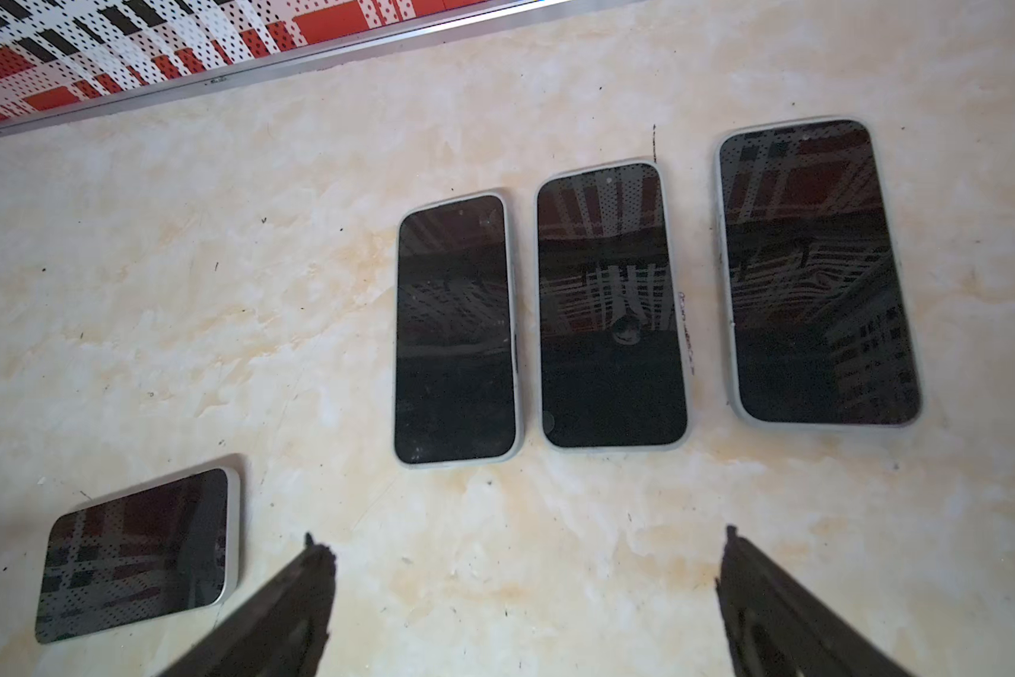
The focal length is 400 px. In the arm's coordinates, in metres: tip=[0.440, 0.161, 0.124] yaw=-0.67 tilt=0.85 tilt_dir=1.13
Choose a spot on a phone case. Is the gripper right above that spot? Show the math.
Phone case: pixel (520, 434)
Going straight down, the gripper lands at: (577, 538)
Offset right in the image ~ -0.025 m
Offset up in the image ~ 0.046 m
Image right, in the arm's axes = (cos(yaw), sin(yaw)) = (cos(-0.67), sin(-0.67)) = (0.784, -0.621)
Image up, in the arm's axes = (-sin(yaw), cos(yaw)) = (0.621, 0.784)
Move = offset right * image right + offset up * image up = -0.025 * (0.784, -0.621) + 0.046 * (0.621, 0.784) = (0.009, 0.052) m
New position = tip + move = (0.440, 0.161) + (0.009, 0.052) = (0.449, 0.213) m
Distance to move = sqrt(0.009**2 + 0.052**2) = 0.053 m
Lined up (within 0.02 m)? 0.053 >= 0.02, so no
